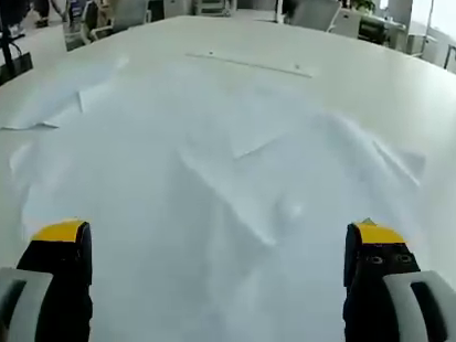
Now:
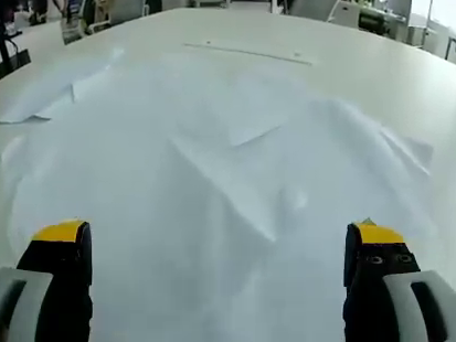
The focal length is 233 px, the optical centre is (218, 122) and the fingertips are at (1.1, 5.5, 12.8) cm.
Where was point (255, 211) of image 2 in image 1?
[255, 218]
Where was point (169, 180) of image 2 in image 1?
[174, 188]
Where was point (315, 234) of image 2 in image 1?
[311, 239]
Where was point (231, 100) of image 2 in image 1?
[233, 112]
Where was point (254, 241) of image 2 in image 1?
[254, 245]
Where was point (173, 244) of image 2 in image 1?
[176, 248]
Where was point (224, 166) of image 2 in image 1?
[226, 175]
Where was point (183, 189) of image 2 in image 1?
[186, 197]
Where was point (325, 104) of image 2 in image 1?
[324, 116]
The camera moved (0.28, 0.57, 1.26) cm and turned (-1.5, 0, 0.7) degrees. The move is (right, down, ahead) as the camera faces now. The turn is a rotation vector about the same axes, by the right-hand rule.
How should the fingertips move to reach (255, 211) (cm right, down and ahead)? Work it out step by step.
In image 1: (255, 218)
Lens distortion: small
Without the rotation = (255, 218) rotated by (1.5, 0, -0.7) degrees = (256, 210)
Shift in x = 256 − 255 = 1 px, too small to triangulate
Depth by eye ≈ 15.6 cm
Right of the camera ≈ 2.7 cm
Down from the camera ≈ 6.4 cm
From the fingertips = (right, down, depth) − fingertips = (2.7, 6.4, 15.6) − (1.1, 5.5, 12.8) = (1.6, 0.9, 2.8) cm
Would the fingertips close on that exact spot? no
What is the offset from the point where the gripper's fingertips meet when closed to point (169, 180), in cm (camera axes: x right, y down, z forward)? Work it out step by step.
In image 1: (174, 188)
Lens distortion: small
Without the rotation = (174, 188) rotated by (1.5, 0, -0.7) degrees = (175, 182)
Shift in x = 175 − 169 = 6 px, too small to triangulate
Depth by eye ≈ 18.3 cm
Right of the camera ≈ -4.0 cm
Down from the camera ≈ 4.7 cm
From the fingertips = (right, down, depth) − fingertips = (-4.0, 4.7, 18.3) − (1.1, 5.5, 12.8) = (-5.1, -0.8, 5.5) cm
Would the fingertips close on that exact spot? no
